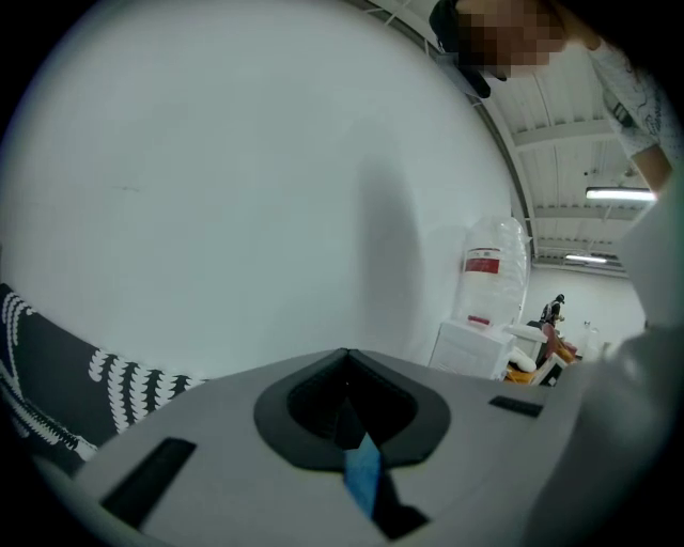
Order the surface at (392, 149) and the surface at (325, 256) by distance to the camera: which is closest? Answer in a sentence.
The surface at (325, 256) is the nearer one.

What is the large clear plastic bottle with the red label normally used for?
Holding drinking water

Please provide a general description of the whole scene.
A wide-angle view from a gripper or wrist-mounted camera shows a large, plain white surface filling much of the frame, with a grey device with black parts in the foreground. On the right, a large clear bottle with a red label stands on a white box-like object, with assorted items behind it. A person with a blurred face leans in at the upper right, beneath a white ceiling with strip lights.

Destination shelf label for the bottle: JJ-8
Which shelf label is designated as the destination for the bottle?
JJ-8

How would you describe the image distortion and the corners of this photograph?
Strong fisheye distortion with dark corners

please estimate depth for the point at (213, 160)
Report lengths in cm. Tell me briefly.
Estimated at 24.6 cm.

